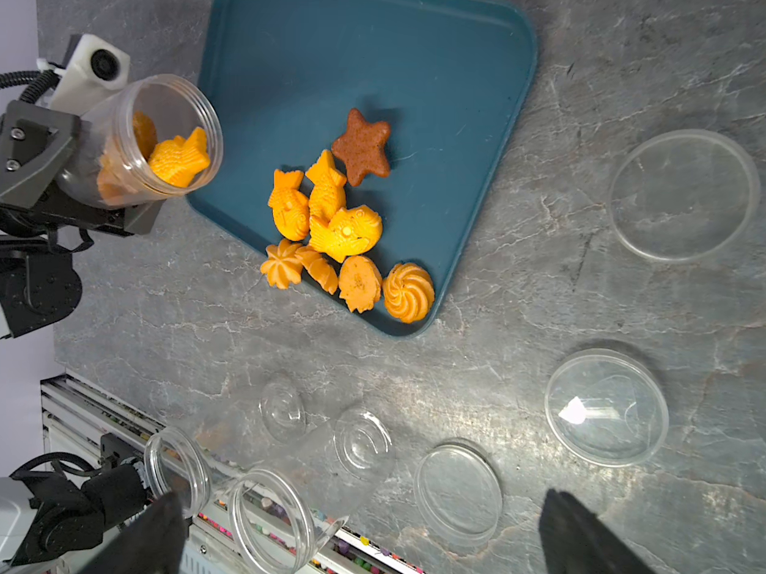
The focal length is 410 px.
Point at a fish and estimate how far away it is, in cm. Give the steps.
Pixel: (287, 200)
Edge pixels: (286, 171), (290, 240)
Size in the image = √((290 − 286)² + (240 − 171)²) = 69 px
True size ≈ 5.7 cm
Depth = focal length × true size ÷ size in the image = 410 × 5.7 ÷ 69 = 33.9 cm
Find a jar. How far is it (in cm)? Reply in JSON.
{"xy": [107, 178], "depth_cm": 25.6}
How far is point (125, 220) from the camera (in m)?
0.325
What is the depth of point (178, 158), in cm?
23.7
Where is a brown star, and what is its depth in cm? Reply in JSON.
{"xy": [360, 145], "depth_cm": 30.4}
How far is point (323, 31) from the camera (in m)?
0.335
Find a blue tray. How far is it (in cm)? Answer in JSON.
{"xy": [323, 43], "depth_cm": 33.5}
